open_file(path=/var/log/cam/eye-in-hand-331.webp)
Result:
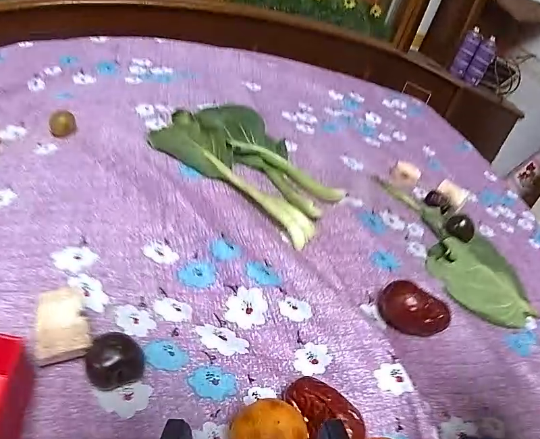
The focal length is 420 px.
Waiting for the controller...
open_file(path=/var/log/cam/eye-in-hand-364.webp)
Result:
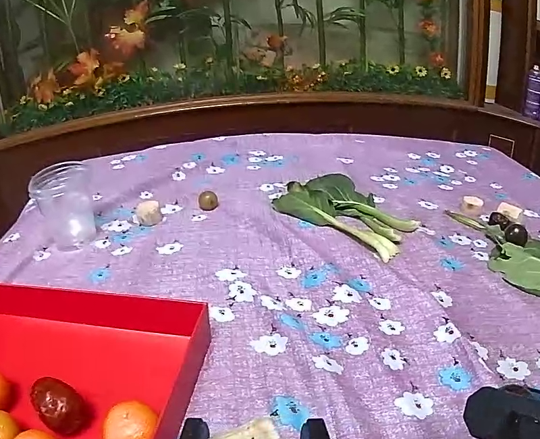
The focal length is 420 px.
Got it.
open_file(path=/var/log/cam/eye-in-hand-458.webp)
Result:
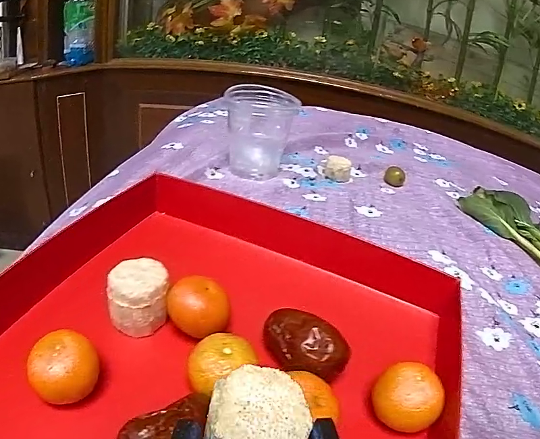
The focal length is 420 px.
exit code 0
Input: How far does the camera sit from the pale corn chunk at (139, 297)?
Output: 192 mm.
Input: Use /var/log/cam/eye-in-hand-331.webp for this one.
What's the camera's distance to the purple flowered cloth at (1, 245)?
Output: 217 mm.
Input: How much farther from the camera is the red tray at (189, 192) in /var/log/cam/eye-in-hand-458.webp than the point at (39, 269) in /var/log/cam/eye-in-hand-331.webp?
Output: 94 mm.
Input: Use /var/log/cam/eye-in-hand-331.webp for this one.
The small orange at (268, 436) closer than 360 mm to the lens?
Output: Yes.
